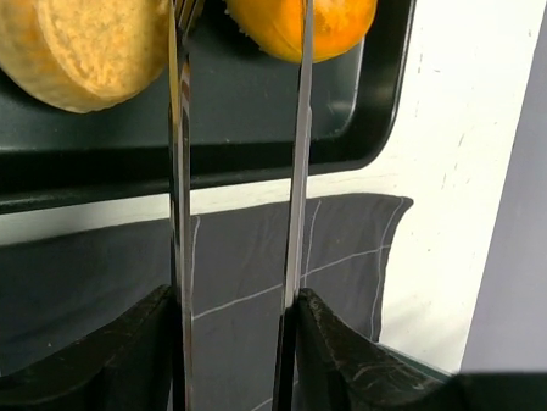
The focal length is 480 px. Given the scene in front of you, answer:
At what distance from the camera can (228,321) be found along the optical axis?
274 mm

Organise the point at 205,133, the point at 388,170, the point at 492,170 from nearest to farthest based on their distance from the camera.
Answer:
the point at 205,133, the point at 388,170, the point at 492,170

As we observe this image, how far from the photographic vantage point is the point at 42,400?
59 mm

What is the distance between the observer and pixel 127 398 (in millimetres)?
95

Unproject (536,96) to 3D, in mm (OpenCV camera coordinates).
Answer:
(330, -135, 623)

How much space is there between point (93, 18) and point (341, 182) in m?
0.216

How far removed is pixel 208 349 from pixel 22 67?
0.585 ft

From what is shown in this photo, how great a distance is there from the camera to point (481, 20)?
1.433 feet

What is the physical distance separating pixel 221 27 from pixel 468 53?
29.0 centimetres

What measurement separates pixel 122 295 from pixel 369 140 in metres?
0.184

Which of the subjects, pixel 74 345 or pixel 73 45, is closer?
pixel 74 345

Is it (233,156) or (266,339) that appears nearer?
(233,156)

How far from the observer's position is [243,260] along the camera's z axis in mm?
271

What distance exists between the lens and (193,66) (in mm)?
217

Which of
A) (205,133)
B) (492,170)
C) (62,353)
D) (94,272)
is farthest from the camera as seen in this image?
(492,170)

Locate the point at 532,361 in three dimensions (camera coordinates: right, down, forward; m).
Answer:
(0.362, 0.218, 0.663)

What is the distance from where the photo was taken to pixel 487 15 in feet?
1.458

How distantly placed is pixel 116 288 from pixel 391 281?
0.925 ft

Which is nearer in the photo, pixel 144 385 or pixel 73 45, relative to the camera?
pixel 144 385

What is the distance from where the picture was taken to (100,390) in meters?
0.079

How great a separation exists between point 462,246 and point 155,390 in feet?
1.615

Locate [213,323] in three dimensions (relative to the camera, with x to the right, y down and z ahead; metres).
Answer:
(-0.034, 0.067, 0.265)

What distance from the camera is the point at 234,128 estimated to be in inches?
9.64
